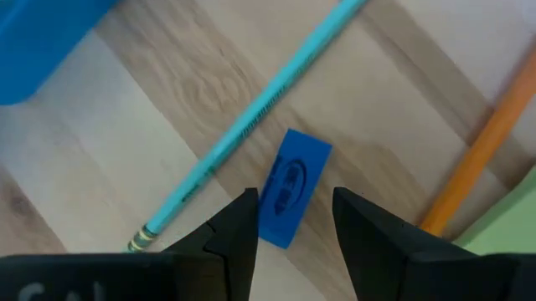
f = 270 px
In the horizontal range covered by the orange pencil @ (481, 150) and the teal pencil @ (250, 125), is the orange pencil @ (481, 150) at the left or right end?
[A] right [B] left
[A] right
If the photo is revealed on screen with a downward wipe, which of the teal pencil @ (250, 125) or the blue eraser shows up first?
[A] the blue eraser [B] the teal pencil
[B] the teal pencil
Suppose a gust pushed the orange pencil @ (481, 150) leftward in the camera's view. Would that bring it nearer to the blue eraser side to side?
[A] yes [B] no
[A] yes
